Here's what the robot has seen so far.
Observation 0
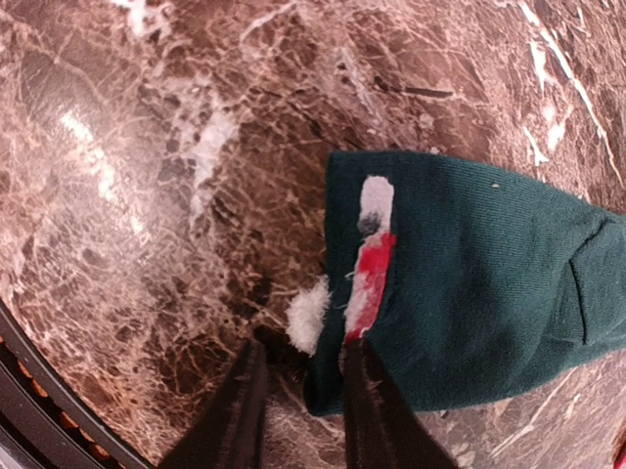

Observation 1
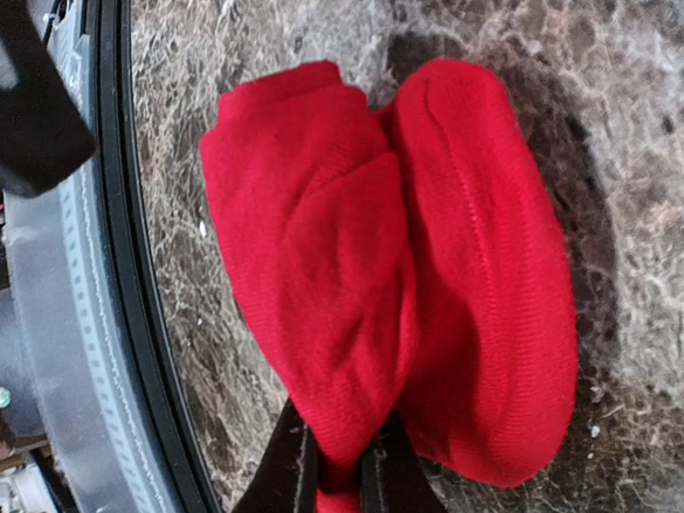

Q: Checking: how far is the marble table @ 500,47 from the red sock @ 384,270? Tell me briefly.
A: roughly 5.0cm
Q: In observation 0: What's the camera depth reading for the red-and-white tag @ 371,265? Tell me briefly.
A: 9.1cm, roughly.
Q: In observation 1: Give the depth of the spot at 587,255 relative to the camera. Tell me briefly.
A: Roughly 6.3cm.
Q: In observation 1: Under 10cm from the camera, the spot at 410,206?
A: Yes.
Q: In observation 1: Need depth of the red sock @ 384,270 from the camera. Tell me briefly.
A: Depth: 6.2cm.
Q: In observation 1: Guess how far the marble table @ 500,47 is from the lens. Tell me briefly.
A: Approximately 6.7cm.
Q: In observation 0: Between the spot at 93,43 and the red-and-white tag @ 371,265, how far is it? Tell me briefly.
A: ~9.9cm
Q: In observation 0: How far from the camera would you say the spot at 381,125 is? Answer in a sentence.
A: The depth is 8.8cm.
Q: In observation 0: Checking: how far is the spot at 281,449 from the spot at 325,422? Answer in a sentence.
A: It's about 1.9cm.
